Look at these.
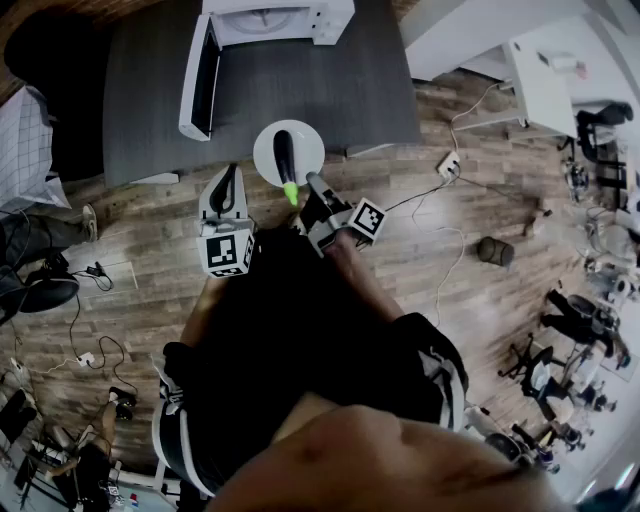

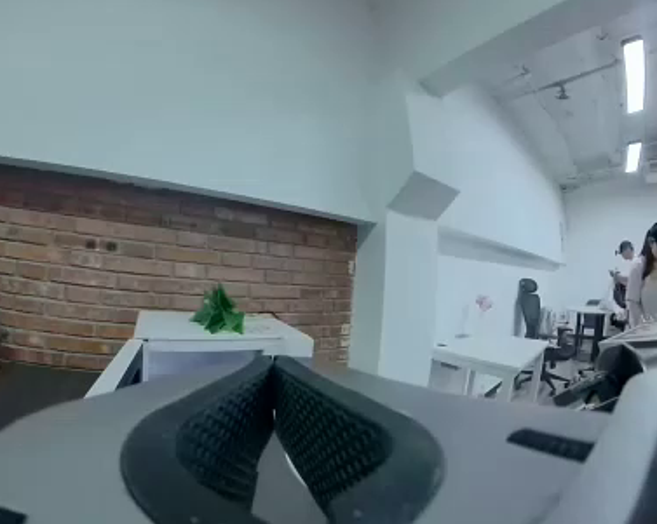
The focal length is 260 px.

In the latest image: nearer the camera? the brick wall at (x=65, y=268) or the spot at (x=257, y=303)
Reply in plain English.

That would be the brick wall at (x=65, y=268).

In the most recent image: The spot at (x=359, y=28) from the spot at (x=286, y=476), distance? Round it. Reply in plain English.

I'd say 78 inches.

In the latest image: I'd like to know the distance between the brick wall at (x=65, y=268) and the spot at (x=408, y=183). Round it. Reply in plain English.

It's about 53 inches.

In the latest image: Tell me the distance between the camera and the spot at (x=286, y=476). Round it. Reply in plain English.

Its depth is about 18 inches.

